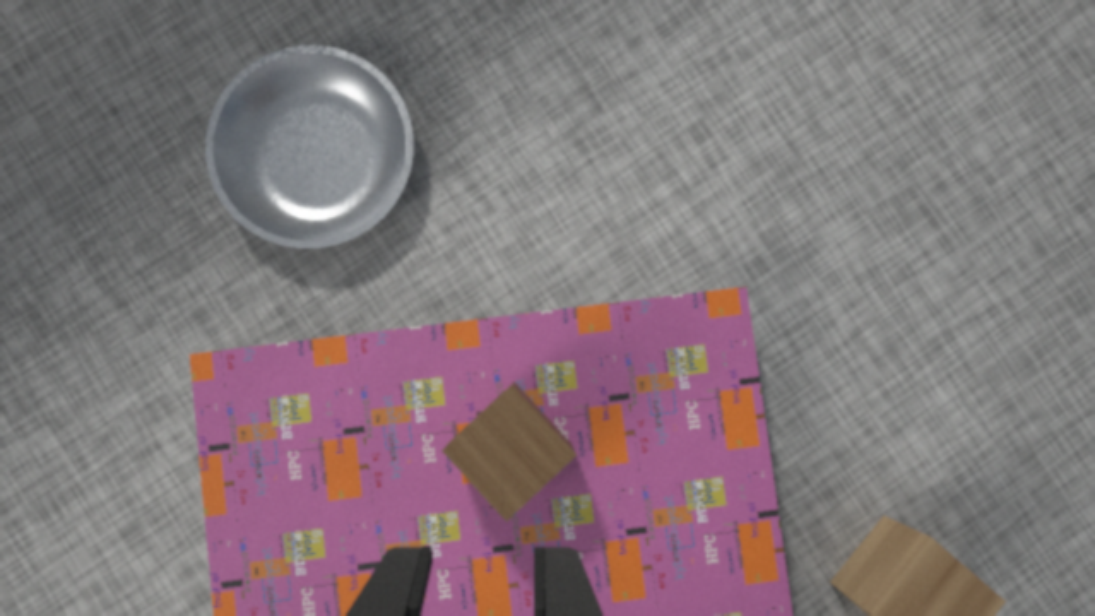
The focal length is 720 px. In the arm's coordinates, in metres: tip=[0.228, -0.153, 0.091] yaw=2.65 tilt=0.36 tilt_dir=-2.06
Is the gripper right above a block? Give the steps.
Block: at (510, 450)
Where the gripper would land: (501, 481)
Offset right in the image: about 0.003 m
Offset up in the image: about 0.009 m
Image right, in the arm's axes = (cos(yaw), sin(yaw)) = (cos(2.65), sin(2.65)) = (-0.882, 0.472)
Image up, in the arm's axes = (-sin(yaw), cos(yaw)) = (-0.472, -0.882)
Move = offset right * image right + offset up * image up = 0.003 * (-0.882, 0.472) + 0.009 * (-0.472, -0.882) = (-0.007, -0.007) m
New position = tip + move = (0.228, -0.153) + (-0.007, -0.007) = (0.221, -0.160) m
Length of the move = sqrt((-0.007)^2 + (-0.007)^2) = 0.010 m
Lined up (within 0.02 m)? 0.010 < 0.02, so yes
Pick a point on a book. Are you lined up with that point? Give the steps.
Book: at (380, 478)
Where the gripper would land: (501, 481)
Offset right in the image: about -0.046 m
Offset up in the image: about -0.004 m
Image right, in the arm's axes = (cos(yaw), sin(yaw)) = (cos(2.65), sin(2.65)) = (-0.882, 0.472)
Image up, in the arm's axes = (-sin(yaw), cos(yaw)) = (-0.472, -0.882)
Move = offset right * image right + offset up * image up = -0.046 * (-0.882, 0.472) + (-0.004) * (-0.472, -0.882) = (0.042, -0.018) m
New position = tip + move = (0.228, -0.153) + (0.042, -0.018) = (0.270, -0.171) m
Length of the move = sqrt(0.042^2 + (-0.018)^2) = 0.046 m
Lined up (within 0.02 m)? 0.046 >= 0.02, so no
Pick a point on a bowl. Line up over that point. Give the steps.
Bowl: at (308, 146)
Where the gripper would land: (501, 481)
Offset right in the image: about -0.084 m
Offset up in the image: about 0.127 m
Image right, in the arm's axes = (cos(yaw), sin(yaw)) = (cos(2.65), sin(2.65)) = (-0.882, 0.472)
Image up, in the arm's axes = (-sin(yaw), cos(yaw)) = (-0.472, -0.882)
Move = offset right * image right + offset up * image up = -0.084 * (-0.882, 0.472) + 0.127 * (-0.472, -0.882) = (0.014, -0.152) m
New position = tip + move = (0.228, -0.153) + (0.014, -0.152) = (0.242, -0.305) m
Length of the move = sqrt(0.014^2 + (-0.152)^2) = 0.153 m
Lined up already (within 0.02 m)? 0.153 >= 0.02, so no
